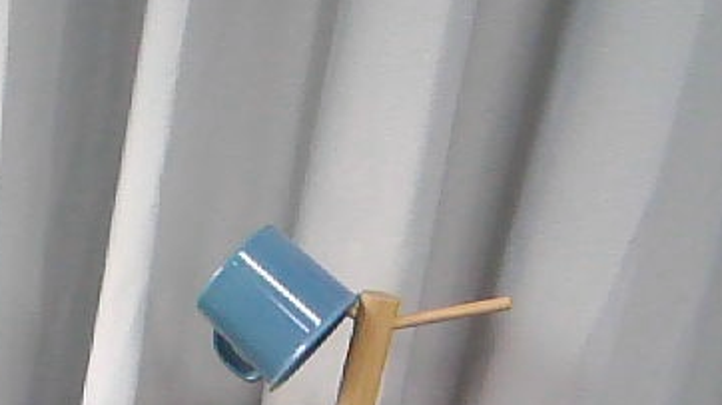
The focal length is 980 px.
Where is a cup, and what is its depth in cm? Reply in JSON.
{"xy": [272, 304], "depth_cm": 53.0}
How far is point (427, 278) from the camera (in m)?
0.649
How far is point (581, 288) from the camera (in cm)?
59.9
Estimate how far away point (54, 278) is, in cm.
73.6
